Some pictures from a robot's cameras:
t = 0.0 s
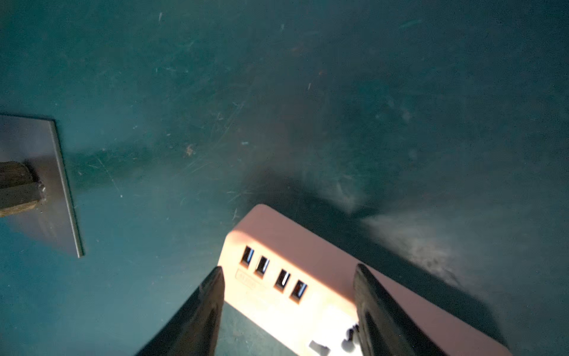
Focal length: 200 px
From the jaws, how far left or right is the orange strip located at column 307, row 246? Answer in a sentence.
The left/right gap between the gripper fingers and the orange strip located at column 307, row 246 measures 1.2 cm to the right.
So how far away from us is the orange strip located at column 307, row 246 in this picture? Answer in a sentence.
The distance between the lens and the orange strip located at column 307, row 246 is 10.6 cm.
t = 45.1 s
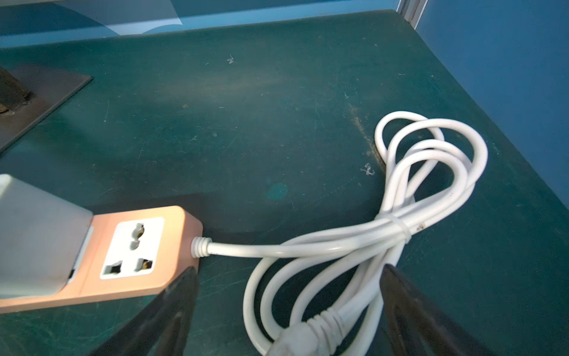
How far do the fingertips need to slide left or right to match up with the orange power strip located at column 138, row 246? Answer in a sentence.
Relative to the jaws, the side-to-side position of the orange power strip located at column 138, row 246 is 10.4 cm to the left.
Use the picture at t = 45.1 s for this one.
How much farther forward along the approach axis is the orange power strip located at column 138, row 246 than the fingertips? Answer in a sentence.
The forward offset of the orange power strip located at column 138, row 246 from the gripper's fingertips along the gripper's pointing direction is 3.8 cm.
